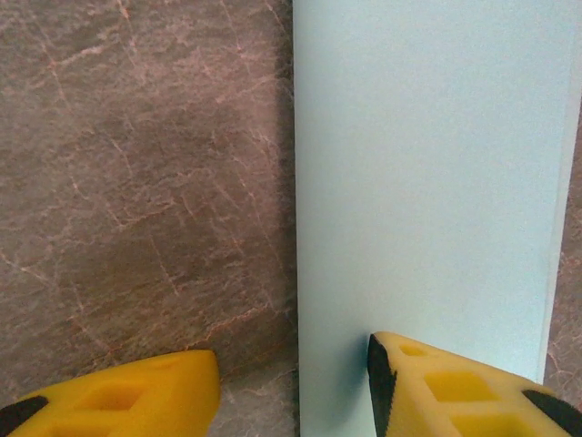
I want to know how far point x=150, y=56 is from the camera. Give it in millimetres. A rough figure will do. Tell me briefly.
=> Depth: 74 mm.
distance from camera to point x=197, y=395 in millimetres? A rough figure will do. Tell me briefly.
=> Point x=197, y=395 sits about 77 mm away.
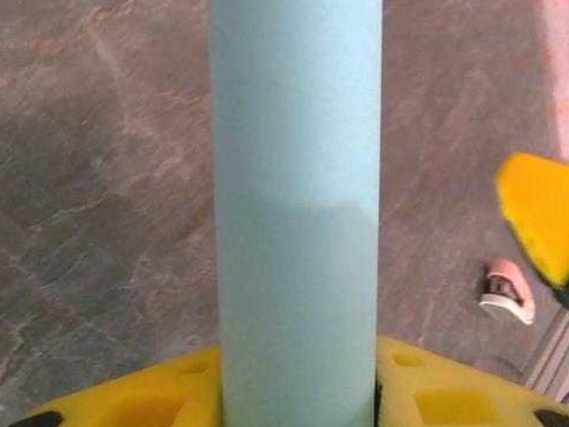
I want to know how far point x=529, y=246 is from the camera. Give it in millimetres. A rough figure will do. Tell me briefly.
=> Depth: 213 mm.
distance from camera to point x=435, y=70 in millimetres? A rough figure will do. Tell me briefly.
=> Point x=435, y=70 sits about 346 mm away.
